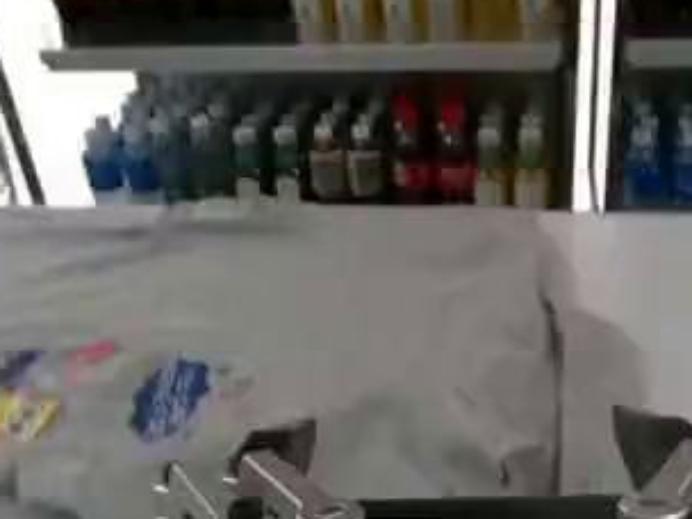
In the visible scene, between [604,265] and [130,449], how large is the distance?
276mm

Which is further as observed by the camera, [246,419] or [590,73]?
[590,73]

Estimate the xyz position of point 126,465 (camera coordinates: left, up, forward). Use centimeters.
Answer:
(9.3, -8.8, 33.7)

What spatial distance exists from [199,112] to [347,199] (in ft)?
1.08

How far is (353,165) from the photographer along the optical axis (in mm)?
1321

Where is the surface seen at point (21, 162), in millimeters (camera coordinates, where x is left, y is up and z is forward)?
(556, 167, 1396)

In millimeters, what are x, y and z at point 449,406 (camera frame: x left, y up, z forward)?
(-48, -67, 342)

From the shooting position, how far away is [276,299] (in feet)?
1.45

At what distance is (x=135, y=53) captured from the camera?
132.9 cm

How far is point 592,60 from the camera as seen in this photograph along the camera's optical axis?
105.9 centimetres

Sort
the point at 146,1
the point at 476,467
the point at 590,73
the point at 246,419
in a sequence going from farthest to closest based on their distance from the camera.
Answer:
the point at 146,1 → the point at 590,73 → the point at 246,419 → the point at 476,467

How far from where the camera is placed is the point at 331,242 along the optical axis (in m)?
0.49

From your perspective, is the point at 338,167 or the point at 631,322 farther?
the point at 338,167

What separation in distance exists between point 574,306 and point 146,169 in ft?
3.80

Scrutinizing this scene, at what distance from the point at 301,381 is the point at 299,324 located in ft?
0.17

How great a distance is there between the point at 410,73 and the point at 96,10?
0.55 metres

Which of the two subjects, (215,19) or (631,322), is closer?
(631,322)

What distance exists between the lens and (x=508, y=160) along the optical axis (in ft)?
4.15

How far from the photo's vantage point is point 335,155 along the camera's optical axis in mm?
1328

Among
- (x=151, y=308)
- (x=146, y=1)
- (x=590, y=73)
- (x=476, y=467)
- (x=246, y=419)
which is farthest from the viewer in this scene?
(x=146, y=1)

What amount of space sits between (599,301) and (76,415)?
27.2cm

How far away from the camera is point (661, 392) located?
332 mm

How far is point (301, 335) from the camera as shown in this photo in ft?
1.33
